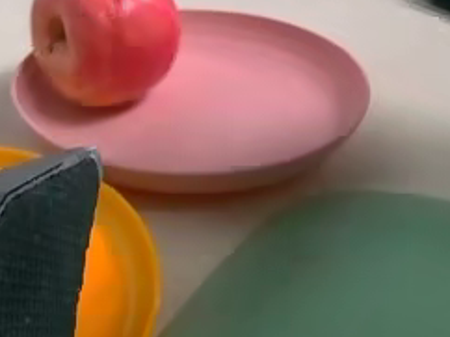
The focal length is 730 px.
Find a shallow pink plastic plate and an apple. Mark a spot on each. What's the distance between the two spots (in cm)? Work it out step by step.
Shallow pink plastic plate: pixel (259, 97), depth ≈ 42.0 cm
Apple: pixel (101, 13), depth ≈ 35.4 cm
Offset in the image plane ≈ 8.4 cm
Depth offset = 42.0 − 35.4 = 6.6 cm
Straight-line distance = √(offset in the image plane² + depth offset²) = √(8.4² + 6.6²) = 10.7 cm
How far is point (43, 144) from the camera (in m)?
0.341
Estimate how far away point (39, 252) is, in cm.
8.1
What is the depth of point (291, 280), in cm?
28.9
